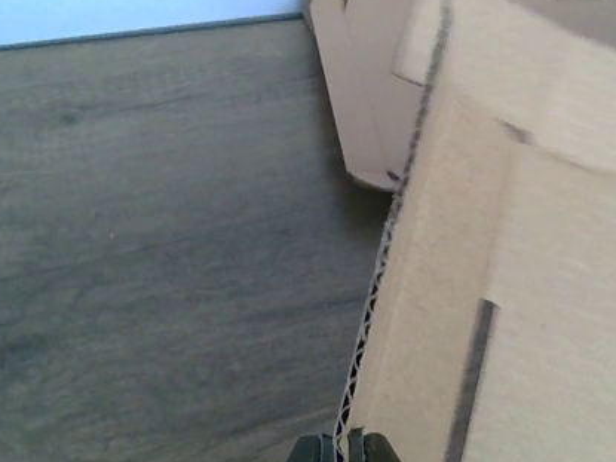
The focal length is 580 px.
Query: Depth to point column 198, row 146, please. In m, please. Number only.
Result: 0.443
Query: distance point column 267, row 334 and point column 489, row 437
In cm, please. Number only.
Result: 23.1
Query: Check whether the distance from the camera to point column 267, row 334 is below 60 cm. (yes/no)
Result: yes
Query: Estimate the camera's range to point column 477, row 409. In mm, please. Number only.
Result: 129
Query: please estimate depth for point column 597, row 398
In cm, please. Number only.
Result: 14.0
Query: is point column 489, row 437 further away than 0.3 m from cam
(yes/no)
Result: no
